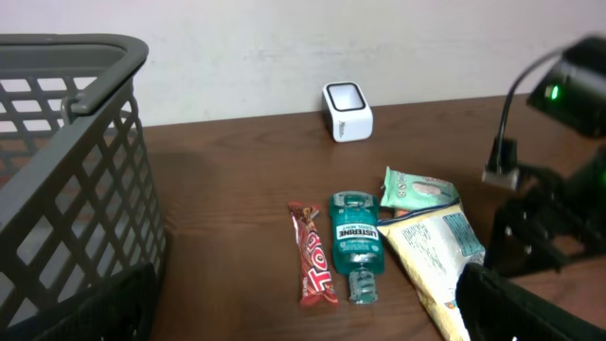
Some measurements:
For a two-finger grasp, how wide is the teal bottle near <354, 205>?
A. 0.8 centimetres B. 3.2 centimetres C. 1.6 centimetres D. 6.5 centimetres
D
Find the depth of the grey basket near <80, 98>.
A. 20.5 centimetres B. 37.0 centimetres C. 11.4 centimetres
A
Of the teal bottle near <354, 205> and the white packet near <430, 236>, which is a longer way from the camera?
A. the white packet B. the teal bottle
B
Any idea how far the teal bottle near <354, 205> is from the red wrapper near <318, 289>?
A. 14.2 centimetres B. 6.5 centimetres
A
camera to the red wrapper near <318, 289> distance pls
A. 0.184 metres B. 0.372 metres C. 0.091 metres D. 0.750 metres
B
